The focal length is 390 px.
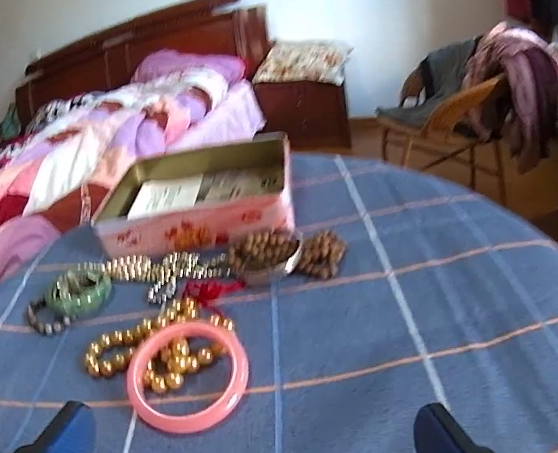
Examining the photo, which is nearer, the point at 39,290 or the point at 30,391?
the point at 30,391

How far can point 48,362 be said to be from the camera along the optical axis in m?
0.258

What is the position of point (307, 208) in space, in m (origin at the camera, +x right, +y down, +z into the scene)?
(0.030, -0.020, 0.403)

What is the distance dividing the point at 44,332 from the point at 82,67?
8.939 feet

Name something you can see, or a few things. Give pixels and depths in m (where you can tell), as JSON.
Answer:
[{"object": "round bench", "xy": [450, 345], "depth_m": 0.219}, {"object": "green jade-like bangle", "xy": [78, 291]}, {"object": "pale beaded chain", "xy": [163, 269]}, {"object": "open rectangular tin box", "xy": [200, 208], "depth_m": 0.346}]

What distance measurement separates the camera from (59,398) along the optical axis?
0.734ft

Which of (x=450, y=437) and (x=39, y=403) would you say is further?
(x=39, y=403)

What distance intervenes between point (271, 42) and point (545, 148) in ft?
5.760

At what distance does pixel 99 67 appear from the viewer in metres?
2.355

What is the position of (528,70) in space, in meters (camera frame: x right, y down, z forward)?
(0.731, -0.498, 0.890)

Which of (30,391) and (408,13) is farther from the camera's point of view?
(408,13)

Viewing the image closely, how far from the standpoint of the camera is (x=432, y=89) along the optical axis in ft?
4.716

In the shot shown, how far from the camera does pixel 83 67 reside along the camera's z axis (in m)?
2.371

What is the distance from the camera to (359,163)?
471 mm

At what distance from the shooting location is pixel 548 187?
1.598m

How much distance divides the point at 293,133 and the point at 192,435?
2213 millimetres

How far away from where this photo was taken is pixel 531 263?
0.872ft

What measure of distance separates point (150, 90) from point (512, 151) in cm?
167.1
